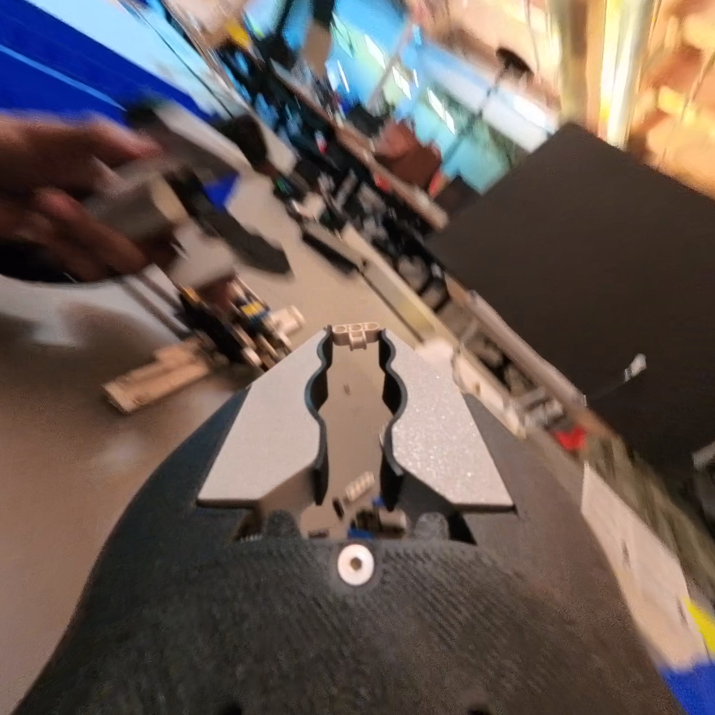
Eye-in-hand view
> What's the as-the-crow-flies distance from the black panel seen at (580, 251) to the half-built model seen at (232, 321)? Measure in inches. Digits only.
18.2
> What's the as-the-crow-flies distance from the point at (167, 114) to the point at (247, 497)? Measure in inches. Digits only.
7.5
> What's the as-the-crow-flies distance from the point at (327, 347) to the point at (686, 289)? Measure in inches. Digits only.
19.5
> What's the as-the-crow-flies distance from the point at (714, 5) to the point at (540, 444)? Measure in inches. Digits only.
187.2
